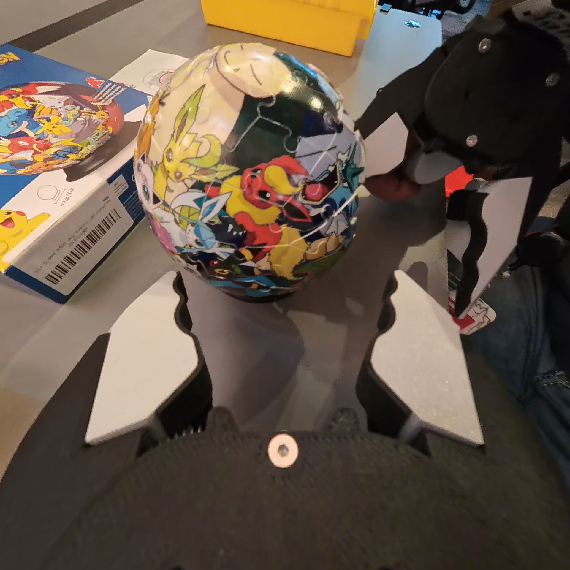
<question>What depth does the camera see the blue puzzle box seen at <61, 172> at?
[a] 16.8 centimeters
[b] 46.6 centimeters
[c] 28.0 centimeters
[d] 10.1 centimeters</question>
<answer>a</answer>
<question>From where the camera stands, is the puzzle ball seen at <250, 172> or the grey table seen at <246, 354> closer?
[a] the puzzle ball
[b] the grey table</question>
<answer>a</answer>
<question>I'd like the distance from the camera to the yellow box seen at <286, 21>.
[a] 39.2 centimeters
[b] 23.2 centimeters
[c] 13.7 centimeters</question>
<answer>a</answer>
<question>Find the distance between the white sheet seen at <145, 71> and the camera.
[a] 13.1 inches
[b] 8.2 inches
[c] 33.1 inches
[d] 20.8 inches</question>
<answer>a</answer>
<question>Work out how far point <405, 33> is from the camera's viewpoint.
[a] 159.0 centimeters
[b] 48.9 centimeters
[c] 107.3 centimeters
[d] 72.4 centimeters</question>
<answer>b</answer>
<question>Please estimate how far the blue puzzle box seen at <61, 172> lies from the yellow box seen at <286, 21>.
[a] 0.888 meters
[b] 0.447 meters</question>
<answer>b</answer>
